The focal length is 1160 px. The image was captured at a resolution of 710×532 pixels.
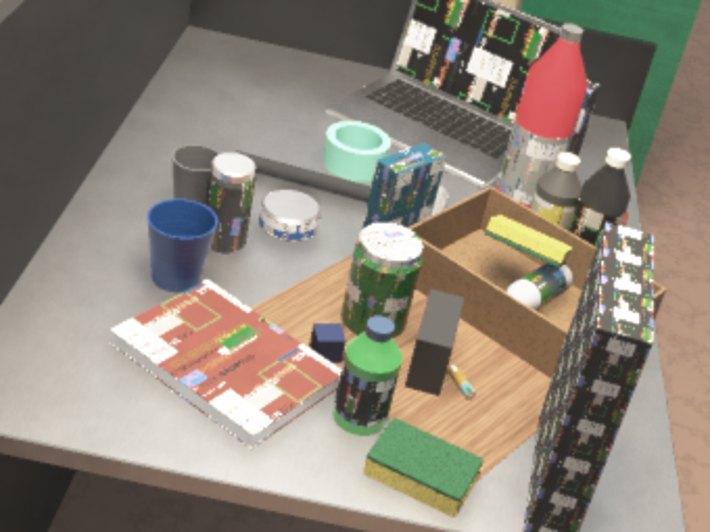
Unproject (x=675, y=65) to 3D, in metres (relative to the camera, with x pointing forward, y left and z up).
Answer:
(2.639, -0.743, 0.464)

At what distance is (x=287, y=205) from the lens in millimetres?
1625

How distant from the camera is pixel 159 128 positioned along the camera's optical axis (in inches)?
71.11

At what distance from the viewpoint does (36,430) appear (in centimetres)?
125.6

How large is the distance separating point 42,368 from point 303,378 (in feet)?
0.964

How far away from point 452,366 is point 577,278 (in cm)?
29.6

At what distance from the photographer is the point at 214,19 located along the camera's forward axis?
2109mm

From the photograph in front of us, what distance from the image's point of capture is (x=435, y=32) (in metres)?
2.018

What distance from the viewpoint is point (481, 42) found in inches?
77.90

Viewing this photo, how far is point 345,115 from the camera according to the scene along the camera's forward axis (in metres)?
1.918

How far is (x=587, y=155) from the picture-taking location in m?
1.978

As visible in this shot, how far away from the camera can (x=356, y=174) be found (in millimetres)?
1773

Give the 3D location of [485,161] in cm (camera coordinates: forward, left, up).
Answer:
(187.3, -21.2, 17.0)

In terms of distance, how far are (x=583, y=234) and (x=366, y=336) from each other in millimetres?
473

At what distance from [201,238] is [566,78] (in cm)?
57.1

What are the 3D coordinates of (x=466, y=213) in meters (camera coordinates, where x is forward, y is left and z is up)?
(1.661, -0.161, 0.075)

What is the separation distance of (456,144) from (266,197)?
0.409m
